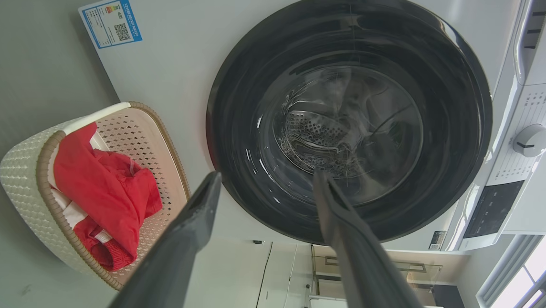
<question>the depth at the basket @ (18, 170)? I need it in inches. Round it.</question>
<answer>11 in from the camera.</answer>
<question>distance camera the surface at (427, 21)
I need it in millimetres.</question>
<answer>319 mm.</answer>
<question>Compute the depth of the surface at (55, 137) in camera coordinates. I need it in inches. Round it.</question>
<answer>The camera is 11 in from the surface at (55, 137).</answer>
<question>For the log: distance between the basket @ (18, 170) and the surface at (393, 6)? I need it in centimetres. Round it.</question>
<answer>Approximately 54 cm.</answer>
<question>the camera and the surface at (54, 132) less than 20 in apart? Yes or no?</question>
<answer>yes</answer>
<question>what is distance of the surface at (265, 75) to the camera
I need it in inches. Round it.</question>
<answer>Around 16 in.</answer>
